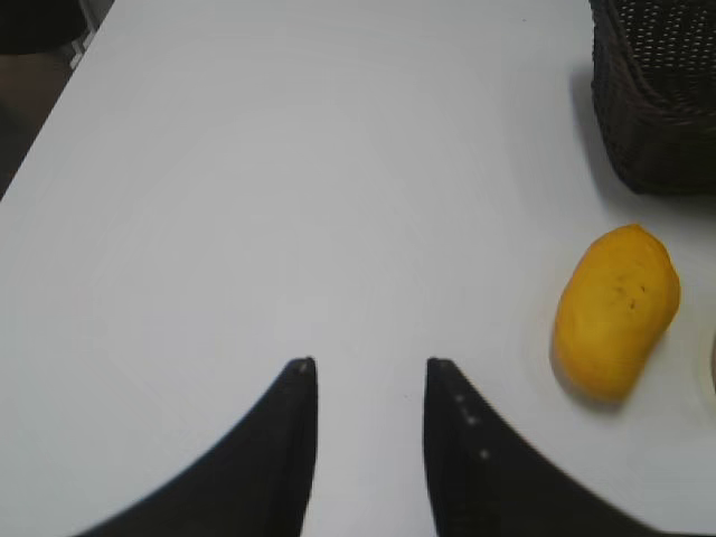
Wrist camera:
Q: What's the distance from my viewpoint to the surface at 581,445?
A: It's roughly 31.7 cm from the lens.
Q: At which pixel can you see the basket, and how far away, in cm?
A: 659,101, 37.0 cm
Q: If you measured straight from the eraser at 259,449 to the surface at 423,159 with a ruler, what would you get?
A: I don't see an eraser.
